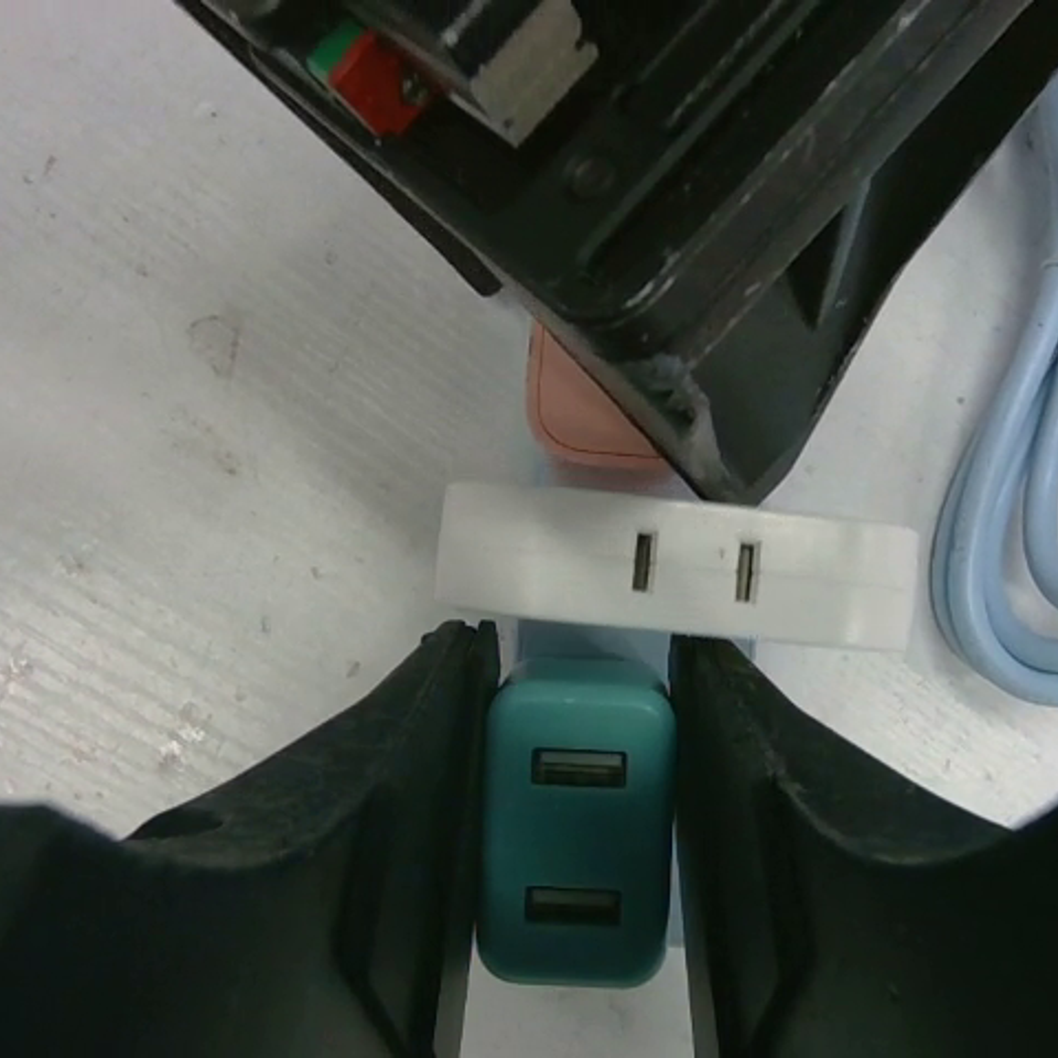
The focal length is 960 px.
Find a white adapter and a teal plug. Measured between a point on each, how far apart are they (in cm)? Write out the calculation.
White adapter: pixel (569, 556), depth ≈ 11.5 cm
Teal plug: pixel (583, 728), depth ≈ 12.3 cm
Gap across the image ≈ 2.2 cm
Depth gap = 12.3 - 11.5 = 0.8 cm
Straight-line distance = √(gap across the image² + depth gap²) = √(2.2² + 0.8²) = 2.3 cm
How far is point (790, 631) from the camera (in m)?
0.116
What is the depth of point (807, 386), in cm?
12.4
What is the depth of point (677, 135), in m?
0.065
